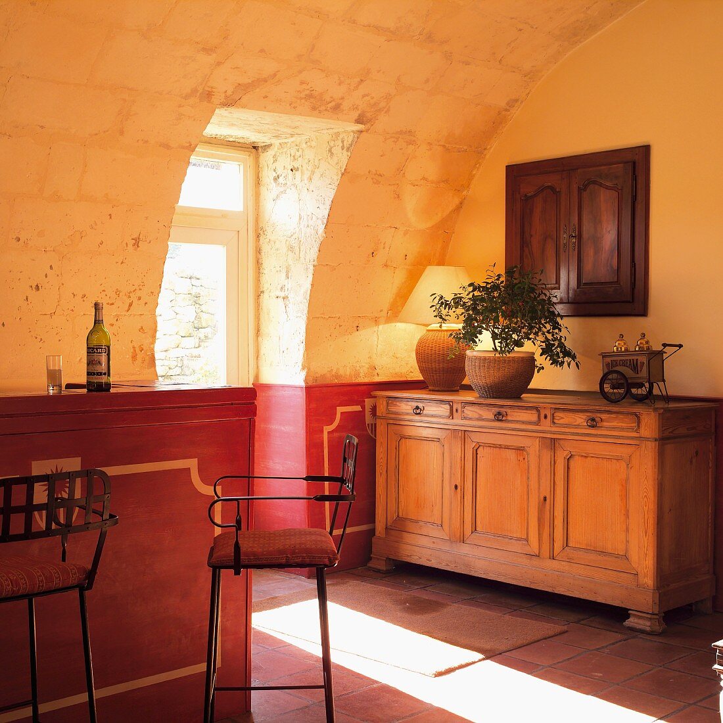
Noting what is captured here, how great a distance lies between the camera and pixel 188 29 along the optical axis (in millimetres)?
4090

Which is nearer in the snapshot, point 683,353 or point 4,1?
point 4,1

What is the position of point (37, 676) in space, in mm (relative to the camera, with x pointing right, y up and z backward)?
(-981, -953, -2832)

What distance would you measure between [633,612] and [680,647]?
31 centimetres

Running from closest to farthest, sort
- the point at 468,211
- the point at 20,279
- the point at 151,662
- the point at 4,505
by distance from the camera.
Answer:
the point at 4,505
the point at 151,662
the point at 20,279
the point at 468,211

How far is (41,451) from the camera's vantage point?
296 centimetres

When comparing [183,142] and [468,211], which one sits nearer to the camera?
[183,142]

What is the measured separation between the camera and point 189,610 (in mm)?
3326

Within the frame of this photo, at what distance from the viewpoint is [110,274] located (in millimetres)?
4566

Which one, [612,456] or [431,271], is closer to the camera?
[612,456]

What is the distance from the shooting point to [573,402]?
473cm

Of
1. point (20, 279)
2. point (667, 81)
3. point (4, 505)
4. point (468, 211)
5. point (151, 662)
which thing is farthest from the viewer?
point (468, 211)

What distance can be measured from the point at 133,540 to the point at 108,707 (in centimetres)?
55

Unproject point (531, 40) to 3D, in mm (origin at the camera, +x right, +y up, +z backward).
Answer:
(937, 1770, -5164)

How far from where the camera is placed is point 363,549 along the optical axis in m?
5.84

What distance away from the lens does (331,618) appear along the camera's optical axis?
4668mm

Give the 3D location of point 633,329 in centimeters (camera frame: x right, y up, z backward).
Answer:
(150, 18, -516)

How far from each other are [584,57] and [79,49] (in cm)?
289

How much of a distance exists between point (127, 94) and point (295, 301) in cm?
175

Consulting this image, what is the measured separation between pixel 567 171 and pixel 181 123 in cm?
225

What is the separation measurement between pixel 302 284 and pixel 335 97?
1153mm

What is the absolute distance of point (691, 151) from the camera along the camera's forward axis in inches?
193

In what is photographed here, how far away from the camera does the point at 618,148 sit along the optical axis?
205 inches
